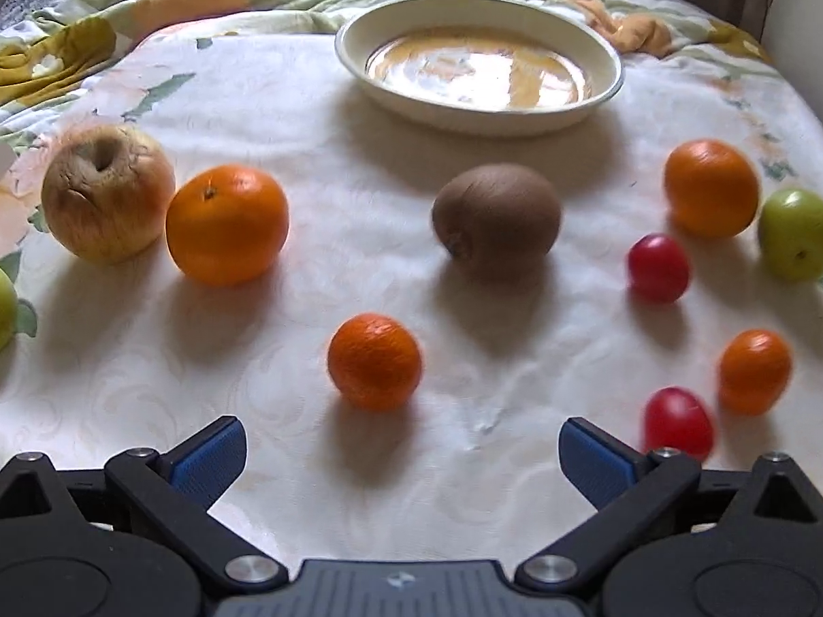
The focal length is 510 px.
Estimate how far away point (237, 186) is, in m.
0.205
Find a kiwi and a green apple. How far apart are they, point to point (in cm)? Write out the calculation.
Kiwi: pixel (495, 216), depth ≈ 20.3 cm
Green apple: pixel (798, 228), depth ≈ 20.2 cm
Difference in the image plane ≈ 16.9 cm
Depth difference = 20.3 - 20.2 = 0.1 cm
Straight-line distance = sqrt(difference in the image plane^2 + depth difference^2) = sqrt(16.9^2 + 0.1^2) = 16.9 cm
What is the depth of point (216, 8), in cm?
80.0
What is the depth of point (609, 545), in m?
0.060
